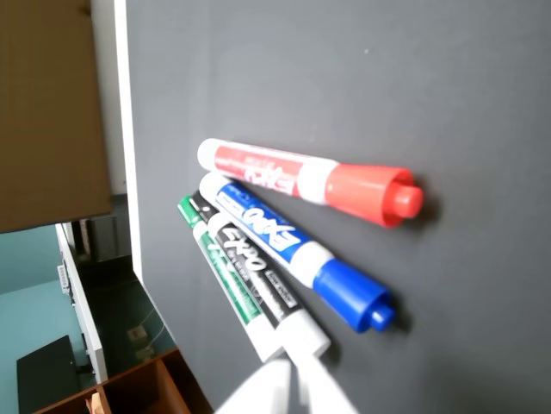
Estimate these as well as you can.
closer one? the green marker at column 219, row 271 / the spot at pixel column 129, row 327 green marker at column 219, row 271
